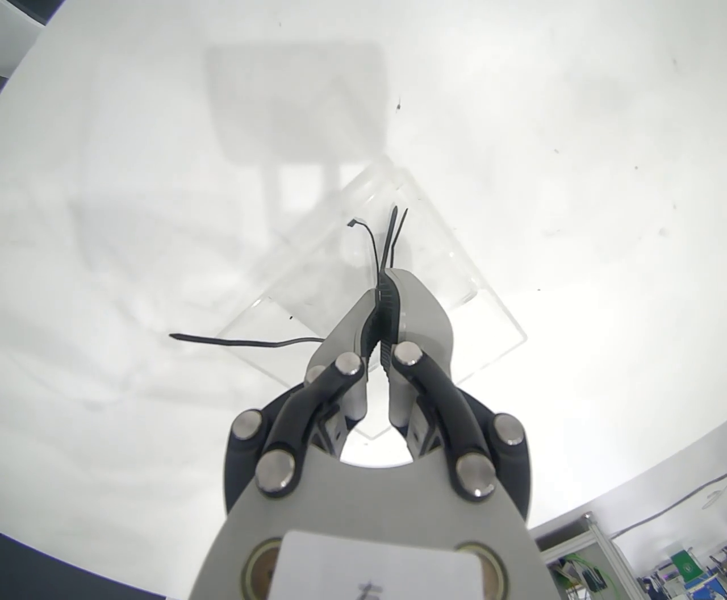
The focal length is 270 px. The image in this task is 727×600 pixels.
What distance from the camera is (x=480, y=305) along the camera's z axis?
0.535 ft

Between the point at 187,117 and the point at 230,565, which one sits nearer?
the point at 230,565

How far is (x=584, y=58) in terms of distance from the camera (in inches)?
4.37

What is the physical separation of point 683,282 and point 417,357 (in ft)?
0.724

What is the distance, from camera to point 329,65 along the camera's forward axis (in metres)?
0.101

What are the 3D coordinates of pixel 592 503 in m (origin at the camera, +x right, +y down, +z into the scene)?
(1.671, 1.728, 2.009)

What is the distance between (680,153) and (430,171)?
0.139 meters

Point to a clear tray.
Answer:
(481, 319)

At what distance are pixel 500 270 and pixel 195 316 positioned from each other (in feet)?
0.556

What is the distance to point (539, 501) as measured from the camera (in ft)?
0.999

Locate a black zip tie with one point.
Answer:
[375, 249]

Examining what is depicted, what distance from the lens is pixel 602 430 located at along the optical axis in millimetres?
252

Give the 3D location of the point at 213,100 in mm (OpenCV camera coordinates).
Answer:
(-65, -72, 100)

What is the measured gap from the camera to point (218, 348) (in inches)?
5.94

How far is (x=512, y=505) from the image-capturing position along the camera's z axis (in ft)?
0.175

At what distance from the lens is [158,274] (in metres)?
0.127

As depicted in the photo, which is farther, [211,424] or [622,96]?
[211,424]

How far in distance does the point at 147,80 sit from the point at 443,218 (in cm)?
13.7

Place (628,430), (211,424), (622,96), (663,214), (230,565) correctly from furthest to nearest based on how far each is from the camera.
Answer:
(628,430)
(211,424)
(663,214)
(622,96)
(230,565)
